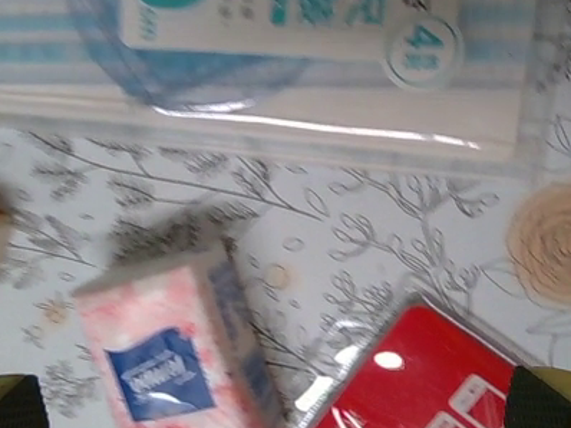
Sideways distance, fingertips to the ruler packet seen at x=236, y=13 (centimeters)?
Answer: 1.1 centimeters left.
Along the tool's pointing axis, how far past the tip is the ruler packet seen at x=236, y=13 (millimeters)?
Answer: 123 millimeters.
